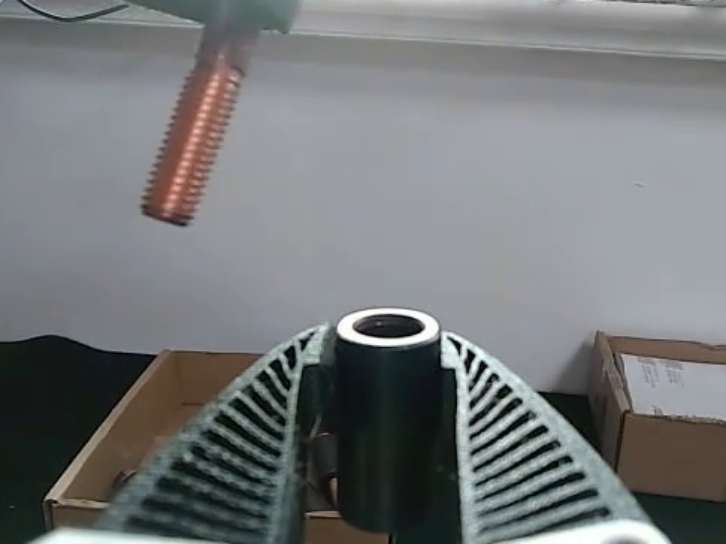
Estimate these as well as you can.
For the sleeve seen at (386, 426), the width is 1.8 centimetres.
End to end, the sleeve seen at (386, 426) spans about 4.2 centimetres.
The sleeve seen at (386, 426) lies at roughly 12.0 centimetres from the camera.
